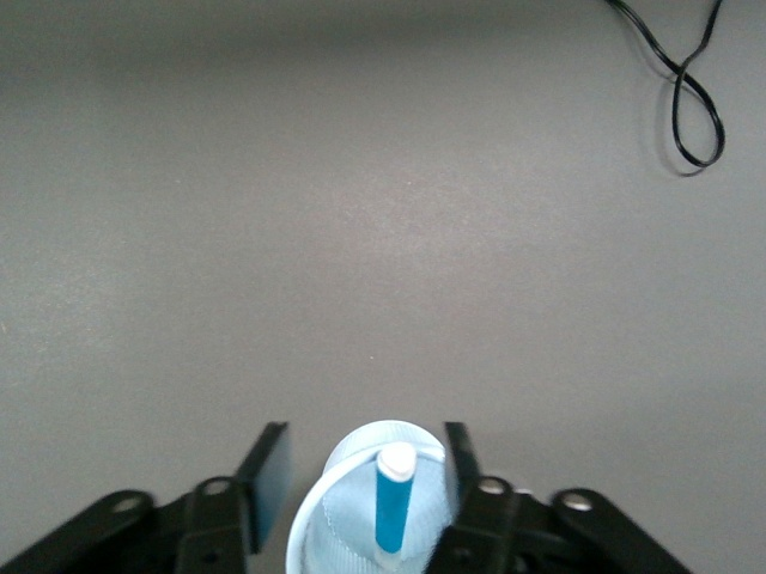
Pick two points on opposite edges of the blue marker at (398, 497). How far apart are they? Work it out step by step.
Physical size ≈ 1.3 cm
Opposite edges: (376, 496), (410, 499)
Size in the image = √((410 - 376)² + (499 - 496)²) = 34 px
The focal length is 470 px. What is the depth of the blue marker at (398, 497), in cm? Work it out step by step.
Depth = focal length · physical size / size in the image = 470 · 1.3 / 34 = 18.0 cm
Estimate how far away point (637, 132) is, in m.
0.325
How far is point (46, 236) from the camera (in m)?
0.280
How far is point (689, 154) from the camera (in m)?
0.320
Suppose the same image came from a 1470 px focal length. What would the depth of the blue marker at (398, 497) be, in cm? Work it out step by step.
Depth = focal length · physical size / size in the image = 1470 · 1.3 / 34 = 56.2 cm
